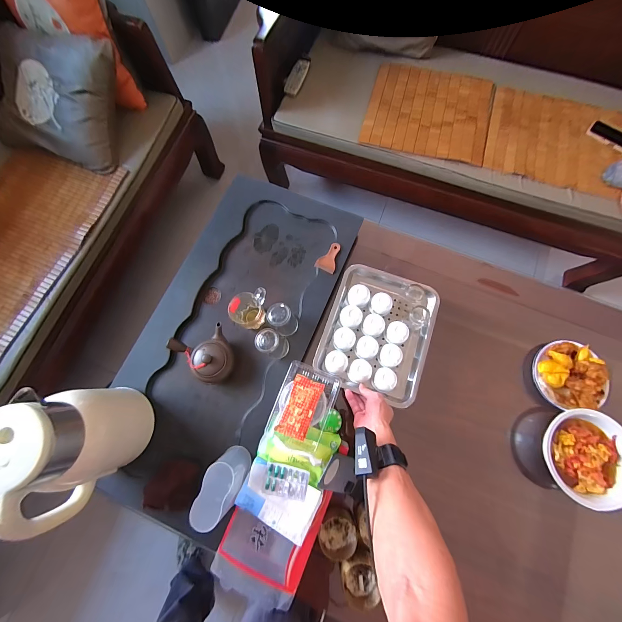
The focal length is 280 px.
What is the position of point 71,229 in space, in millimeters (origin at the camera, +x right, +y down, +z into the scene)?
(-749, -256, 891)

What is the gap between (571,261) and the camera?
53.44 inches

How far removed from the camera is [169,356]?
25.33 inches

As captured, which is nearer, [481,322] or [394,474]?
[394,474]

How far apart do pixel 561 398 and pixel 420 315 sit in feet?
1.132

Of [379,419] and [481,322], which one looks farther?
[481,322]

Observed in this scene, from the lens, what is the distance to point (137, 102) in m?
0.963

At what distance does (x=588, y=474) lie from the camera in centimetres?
55.0

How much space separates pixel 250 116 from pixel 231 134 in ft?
0.635

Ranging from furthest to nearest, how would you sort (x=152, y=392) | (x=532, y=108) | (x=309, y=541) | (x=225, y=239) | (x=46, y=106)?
(x=532, y=108) > (x=46, y=106) > (x=225, y=239) > (x=152, y=392) > (x=309, y=541)

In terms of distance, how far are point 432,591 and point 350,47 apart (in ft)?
4.762

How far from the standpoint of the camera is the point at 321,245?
70.3 centimetres

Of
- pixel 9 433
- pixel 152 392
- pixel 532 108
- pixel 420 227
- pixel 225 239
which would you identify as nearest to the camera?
pixel 9 433

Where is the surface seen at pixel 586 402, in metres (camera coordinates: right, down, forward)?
(0.582, 0.192, 0.600)

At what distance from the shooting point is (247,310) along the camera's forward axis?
0.660 metres

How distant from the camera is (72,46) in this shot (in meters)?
0.835

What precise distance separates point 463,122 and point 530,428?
0.956 metres

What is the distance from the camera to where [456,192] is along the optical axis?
0.999m

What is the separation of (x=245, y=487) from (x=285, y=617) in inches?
11.24

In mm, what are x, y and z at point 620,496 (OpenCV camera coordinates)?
(574, 343, 528)

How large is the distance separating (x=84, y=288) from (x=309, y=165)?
913 mm

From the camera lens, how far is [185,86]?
1703 millimetres

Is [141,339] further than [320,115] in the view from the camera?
No
